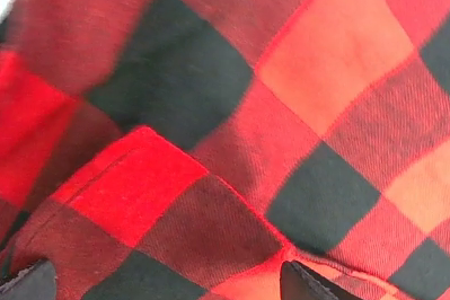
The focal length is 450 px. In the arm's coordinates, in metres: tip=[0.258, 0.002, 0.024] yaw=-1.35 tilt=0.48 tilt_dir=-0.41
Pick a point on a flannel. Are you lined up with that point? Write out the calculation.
Flannel: pixel (184, 117)
Going straight down, the gripper lands at: (159, 256)
Offset right in the image: about 0.007 m
Offset up in the image: about 0.050 m
Image right, in the arm's axes = (cos(yaw), sin(yaw)) = (cos(-1.35), sin(-1.35)) = (0.219, -0.976)
Image up, in the arm's axes = (-sin(yaw), cos(yaw)) = (0.976, 0.219)
Move = offset right * image right + offset up * image up = 0.007 * (0.219, -0.976) + 0.050 * (0.976, 0.219) = (0.050, 0.004) m
Goal = tip + move = (0.258, 0.002) + (0.050, 0.004) = (0.308, 0.006) m
Distance to move = sqrt(0.050^2 + 0.004^2) = 0.050 m
Lined up (within 0.02 m)? 0.050 >= 0.02, so no
